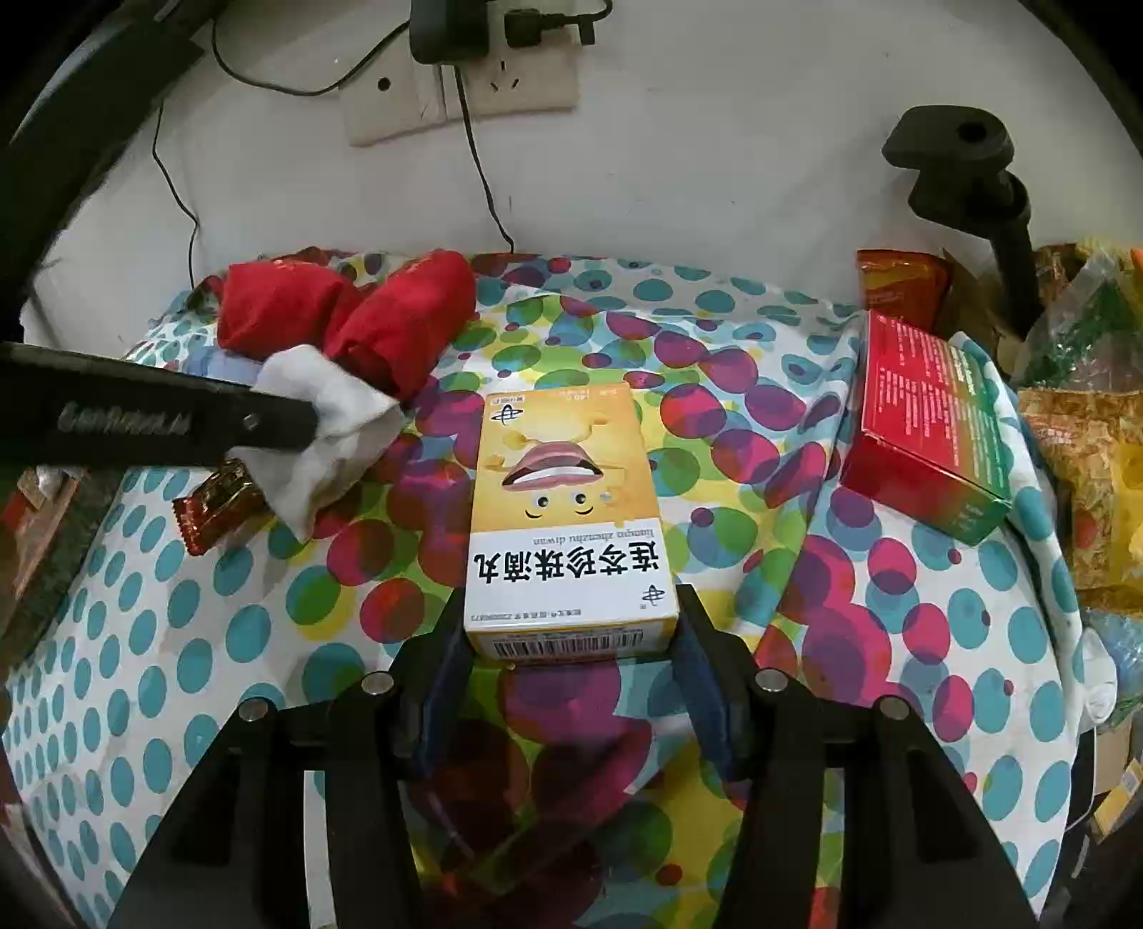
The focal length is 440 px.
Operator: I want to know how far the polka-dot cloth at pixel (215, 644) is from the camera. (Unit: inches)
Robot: 4.8 in
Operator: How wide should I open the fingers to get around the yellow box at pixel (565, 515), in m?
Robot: 0.049 m
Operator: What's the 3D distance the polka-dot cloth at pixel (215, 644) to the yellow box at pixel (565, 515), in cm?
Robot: 14.8 cm
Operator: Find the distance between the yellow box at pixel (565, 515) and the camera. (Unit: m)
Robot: 0.113 m
